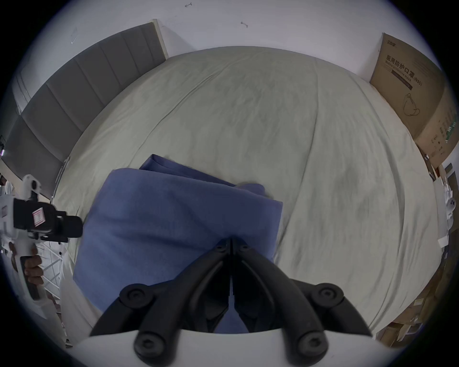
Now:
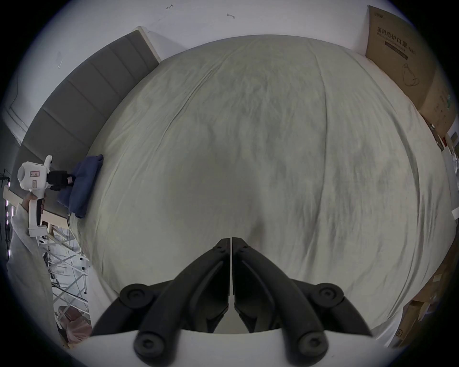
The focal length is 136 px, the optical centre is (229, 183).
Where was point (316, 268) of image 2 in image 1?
hidden
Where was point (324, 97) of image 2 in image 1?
[315, 117]
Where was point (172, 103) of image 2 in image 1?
[165, 103]
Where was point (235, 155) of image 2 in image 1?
[211, 164]
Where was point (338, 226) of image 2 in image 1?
[304, 251]
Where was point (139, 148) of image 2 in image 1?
[126, 142]
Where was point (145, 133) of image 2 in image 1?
[134, 128]
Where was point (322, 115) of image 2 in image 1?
[309, 135]
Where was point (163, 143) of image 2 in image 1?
[147, 142]
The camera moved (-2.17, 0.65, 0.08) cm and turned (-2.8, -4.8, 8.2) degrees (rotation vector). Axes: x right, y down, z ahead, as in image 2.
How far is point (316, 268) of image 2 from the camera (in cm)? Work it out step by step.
Same point in image 1: hidden, so can't triangulate
Estimated depth ≈ 11.3 cm
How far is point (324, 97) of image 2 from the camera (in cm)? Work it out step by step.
Same point in image 1: (315, 117)
Lens distortion: too large to triangulate
Estimated depth ≈ 18.2 cm
